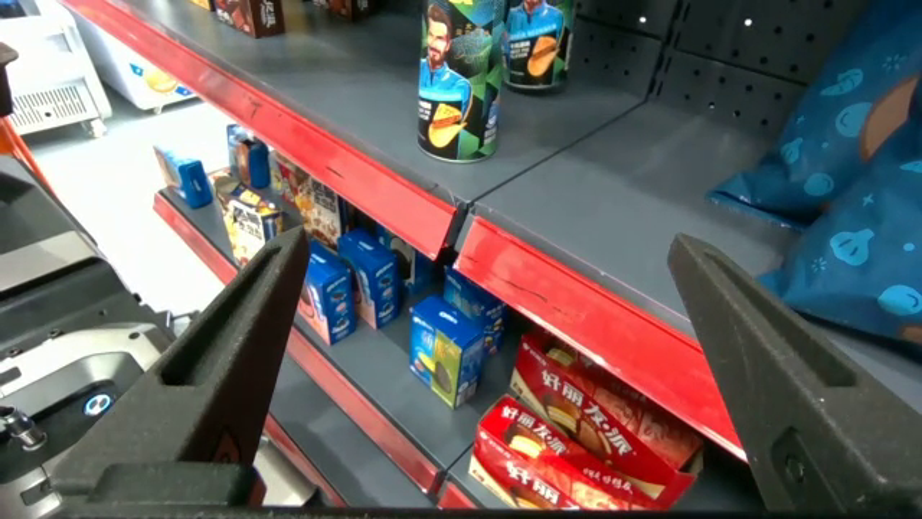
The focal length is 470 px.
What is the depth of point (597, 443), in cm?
58.3
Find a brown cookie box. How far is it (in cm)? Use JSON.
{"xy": [636, 437], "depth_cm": 53.2}
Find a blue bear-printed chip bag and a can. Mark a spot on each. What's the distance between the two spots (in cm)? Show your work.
Blue bear-printed chip bag: at (843, 121), depth ~ 30.1 cm
Can: at (463, 22), depth ~ 30.8 cm
Offset across the image ~ 25.2 cm
Depth offset = 30.8 - 30.1 = 0.7 cm
Total distance = sqrt(offset across the image**2 + depth offset**2) = sqrt(25.2**2 + 0.7**2) = 25.2 cm
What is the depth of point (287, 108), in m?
0.437
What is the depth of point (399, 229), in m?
0.368
